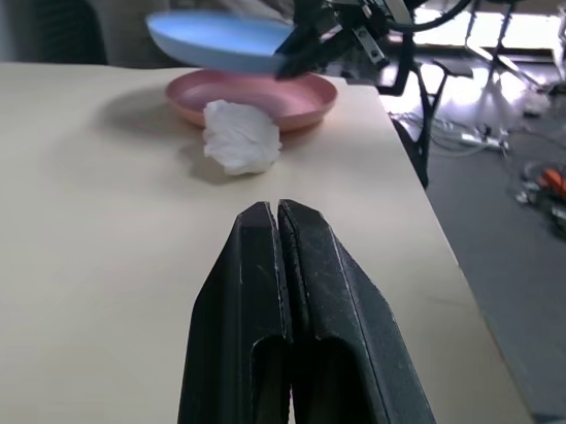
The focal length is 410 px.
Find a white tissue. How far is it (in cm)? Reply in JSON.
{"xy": [241, 135], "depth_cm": 31.3}
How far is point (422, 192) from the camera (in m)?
0.307
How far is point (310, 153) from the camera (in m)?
0.355
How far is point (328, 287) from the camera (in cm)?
6.5
